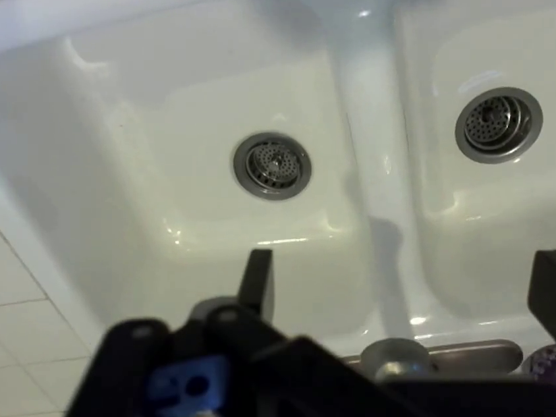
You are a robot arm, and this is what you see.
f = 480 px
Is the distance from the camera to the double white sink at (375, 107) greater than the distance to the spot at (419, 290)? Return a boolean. false
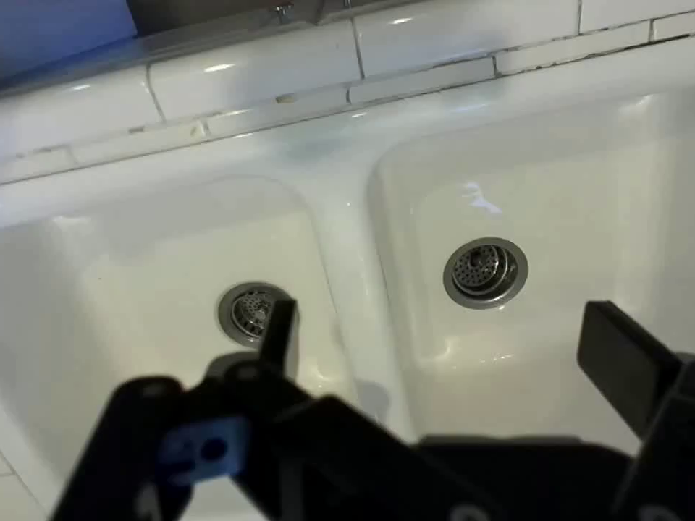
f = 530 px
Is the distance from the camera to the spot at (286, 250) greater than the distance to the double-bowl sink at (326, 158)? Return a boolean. true
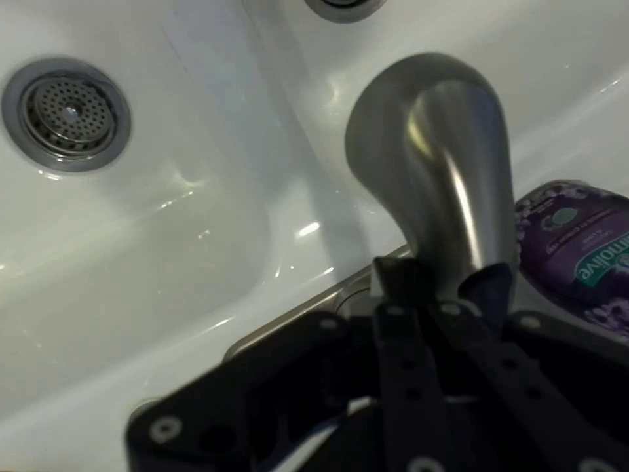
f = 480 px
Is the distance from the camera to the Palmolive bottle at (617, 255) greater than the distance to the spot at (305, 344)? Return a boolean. true
